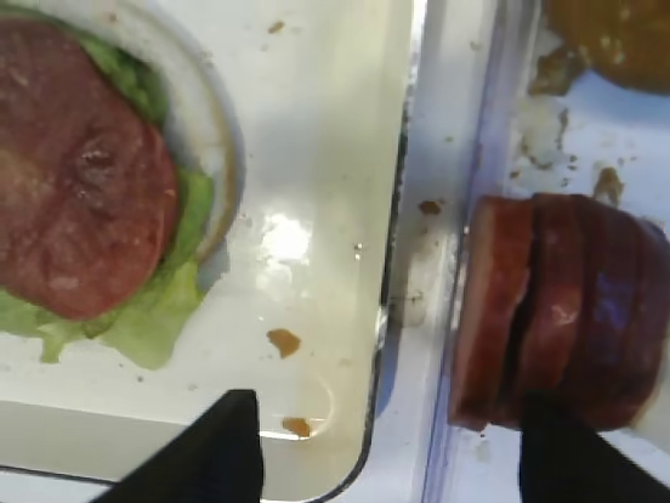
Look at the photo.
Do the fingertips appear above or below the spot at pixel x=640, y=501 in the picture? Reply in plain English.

In the picture, the fingertips are above the spot at pixel x=640, y=501.

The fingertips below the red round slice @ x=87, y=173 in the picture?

Yes.

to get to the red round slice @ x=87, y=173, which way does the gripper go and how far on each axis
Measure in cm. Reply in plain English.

8.1 cm left, 4.0 cm up and 6.1 cm forward to get there.

